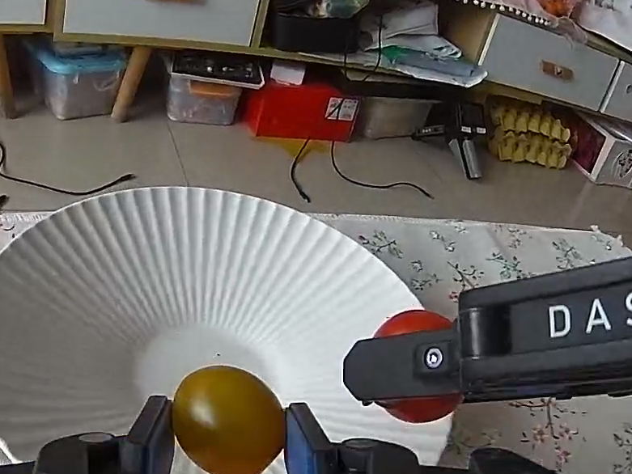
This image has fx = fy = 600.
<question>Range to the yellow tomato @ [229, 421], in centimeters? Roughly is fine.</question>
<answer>14 centimeters</answer>
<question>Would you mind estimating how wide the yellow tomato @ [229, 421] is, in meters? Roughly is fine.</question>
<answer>0.03 meters</answer>
